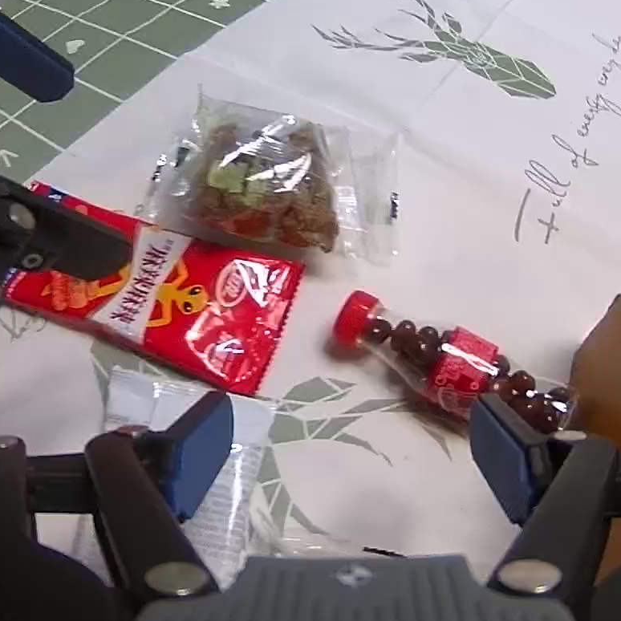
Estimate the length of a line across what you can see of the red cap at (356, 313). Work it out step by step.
Real size ~ 2.2 cm
Opposite edges: (339, 344), (368, 294)
Size in pixels = sqrt((368 - 339)**2 + (344 - 294)**2) = 58 px
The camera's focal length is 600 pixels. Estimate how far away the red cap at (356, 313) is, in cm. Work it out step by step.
Distance = focal length * real size / size in pixels = 600 * 2.2 / 58 = 22.8 cm
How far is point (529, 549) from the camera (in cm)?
6.1
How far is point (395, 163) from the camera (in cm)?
30.5
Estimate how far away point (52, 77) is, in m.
0.179
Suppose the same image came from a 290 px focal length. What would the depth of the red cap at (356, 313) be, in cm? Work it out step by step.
Distance = focal length * real size / size in pixels = 290 * 2.2 / 58 = 11.0 cm
